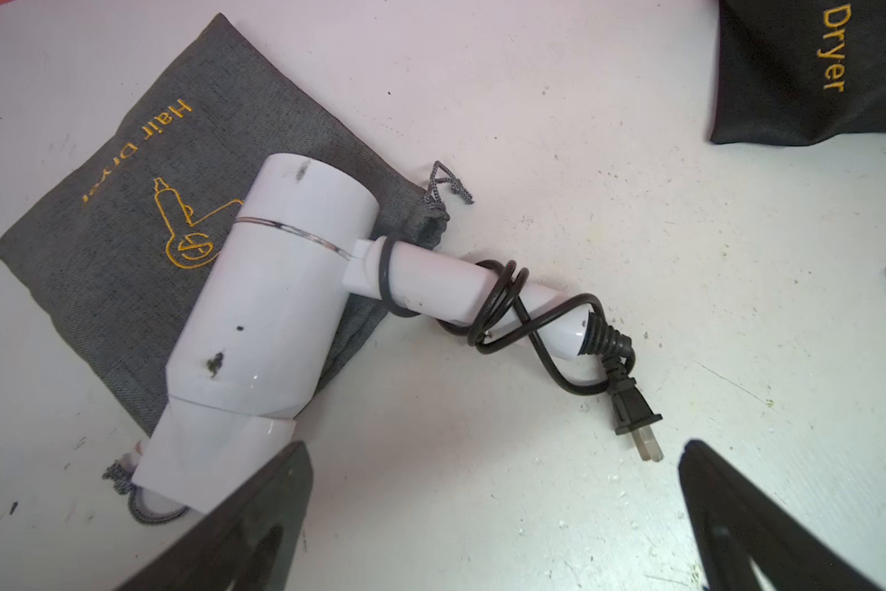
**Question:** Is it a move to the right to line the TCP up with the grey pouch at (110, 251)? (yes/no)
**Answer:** No.

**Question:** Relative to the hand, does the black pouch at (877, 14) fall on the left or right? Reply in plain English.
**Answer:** To grasp the black pouch at (877, 14), the jaws have to slide right.

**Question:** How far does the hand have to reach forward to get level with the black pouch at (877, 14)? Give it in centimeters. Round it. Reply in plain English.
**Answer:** Measured along the approach axis, the fingertips are short of the black pouch at (877, 14) by 20 centimeters.

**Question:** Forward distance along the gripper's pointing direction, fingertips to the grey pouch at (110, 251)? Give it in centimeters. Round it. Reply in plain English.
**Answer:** The approach-axis offset between the TCP and the grey pouch at (110, 251) is 13 centimeters.

